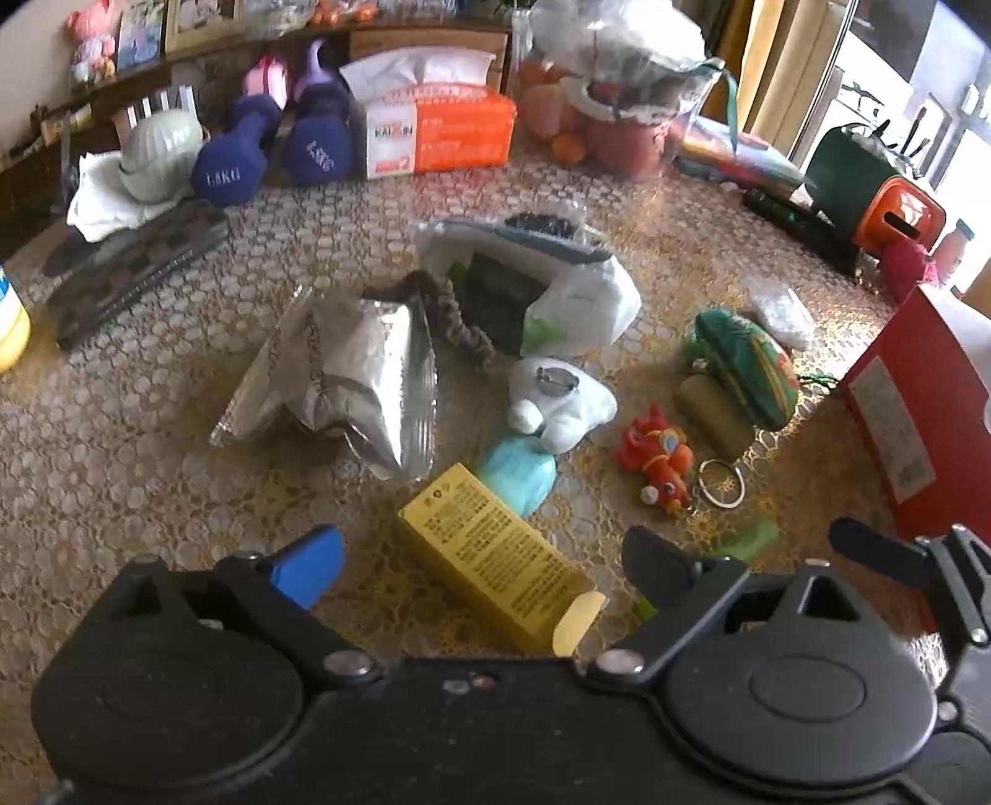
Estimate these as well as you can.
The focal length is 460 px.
Along the image's vertical axis, the dark tray at (x=133, y=265) is displaced from the yellow box at (x=495, y=554) in this direction: up.
Along the image's vertical axis, the white plush is displaced from the dark tray at (x=133, y=265) in this direction: down.
In image terms, the vertical direction the orange tissue box at (x=440, y=133) must move to reach the dark tray at (x=133, y=265) is down.
With the dark tray at (x=133, y=265) as the reference, the yellow box at (x=495, y=554) lies to the right in the picture.
Horizontally in the image, the patterned cloth at (x=124, y=446) is, relative to the orange tissue box at (x=440, y=133), to the left.
